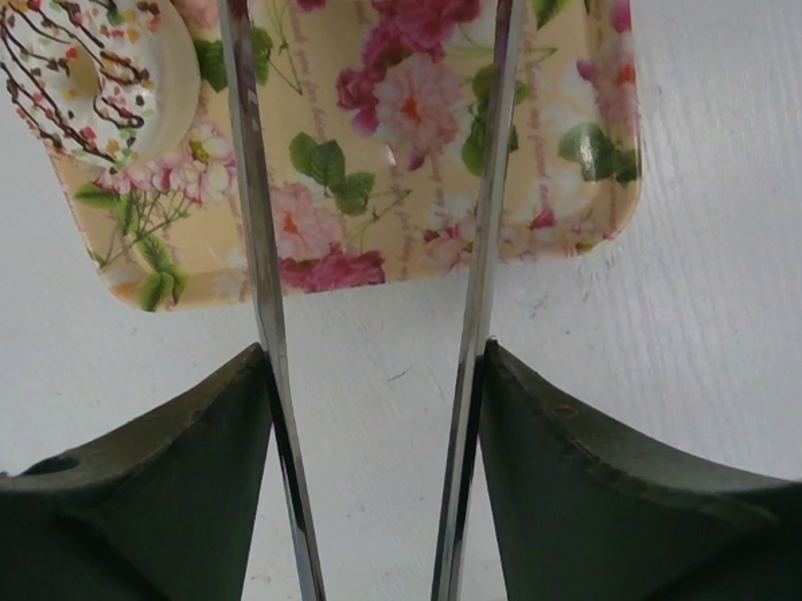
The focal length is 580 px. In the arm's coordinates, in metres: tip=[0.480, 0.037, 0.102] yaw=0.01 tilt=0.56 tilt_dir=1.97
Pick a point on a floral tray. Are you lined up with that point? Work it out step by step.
Floral tray: pixel (400, 226)
Going straight down, the gripper lands at: (418, 267)
Error right in the image: about -0.009 m
Error up in the image: about 0.011 m
Image right, in the arm's axes = (cos(yaw), sin(yaw)) = (cos(0.01), sin(0.01)) = (1.000, 0.010)
Image up, in the arm's axes = (-sin(yaw), cos(yaw)) = (-0.010, 1.000)
Move = error right * image right + error up * image up = -0.009 * (1.000, 0.010) + 0.011 * (-0.010, 1.000) = (-0.009, 0.011) m
New position = tip + move = (0.480, 0.037) + (-0.009, 0.011) = (0.471, 0.048) m
Length of the move = sqrt((-0.009)^2 + 0.011^2) = 0.014 m
Lined up (within 0.02 m)? 0.014 < 0.02, so yes
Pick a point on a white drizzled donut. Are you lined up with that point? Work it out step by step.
White drizzled donut: pixel (84, 55)
Going straight down, the gripper lands at: (418, 267)
Error right in the image: about -0.110 m
Error up in the image: about 0.072 m
Image right, in the arm's axes = (cos(yaw), sin(yaw)) = (cos(0.01), sin(0.01)) = (1.000, 0.010)
Image up, in the arm's axes = (-sin(yaw), cos(yaw)) = (-0.010, 1.000)
Move = error right * image right + error up * image up = -0.110 * (1.000, 0.010) + 0.072 * (-0.010, 1.000) = (-0.111, 0.071) m
New position = tip + move = (0.480, 0.037) + (-0.111, 0.071) = (0.369, 0.108) m
Length of the move = sqrt((-0.111)^2 + 0.071^2) = 0.132 m
Lined up (within 0.02 m)? 0.132 >= 0.02, so no
